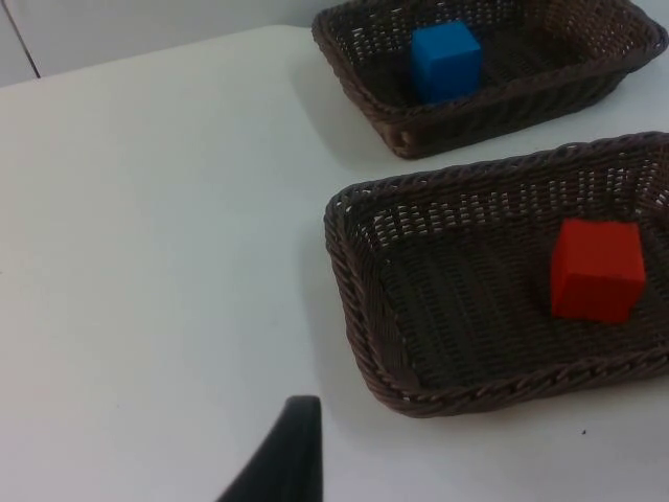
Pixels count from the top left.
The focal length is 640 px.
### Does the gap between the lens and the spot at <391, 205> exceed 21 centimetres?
yes

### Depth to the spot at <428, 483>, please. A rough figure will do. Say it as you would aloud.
forty centimetres

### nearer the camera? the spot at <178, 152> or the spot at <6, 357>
the spot at <6, 357>

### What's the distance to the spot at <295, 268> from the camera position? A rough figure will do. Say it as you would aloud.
fifty-one centimetres

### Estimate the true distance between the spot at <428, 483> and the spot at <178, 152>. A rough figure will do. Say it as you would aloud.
thirty-eight centimetres

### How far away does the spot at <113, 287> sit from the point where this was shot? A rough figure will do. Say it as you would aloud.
fifty-one centimetres

